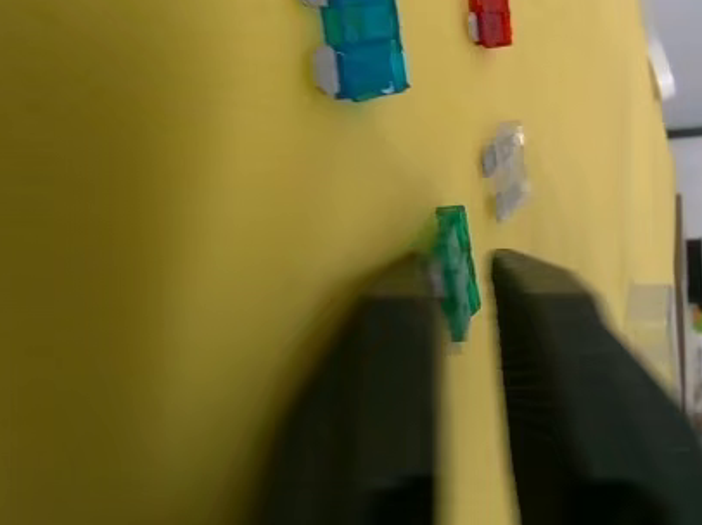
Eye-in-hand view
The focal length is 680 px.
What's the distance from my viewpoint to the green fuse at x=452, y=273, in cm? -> Approx. 10.7 centimetres
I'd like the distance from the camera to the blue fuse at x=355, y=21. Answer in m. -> Approx. 0.084 metres
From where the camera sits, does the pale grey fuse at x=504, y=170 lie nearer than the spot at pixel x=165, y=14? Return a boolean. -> False
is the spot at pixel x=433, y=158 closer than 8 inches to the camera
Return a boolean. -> True
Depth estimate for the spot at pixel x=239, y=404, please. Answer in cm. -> Approx. 6.9 centimetres
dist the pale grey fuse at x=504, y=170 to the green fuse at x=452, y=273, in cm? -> Approx. 4.7 centimetres
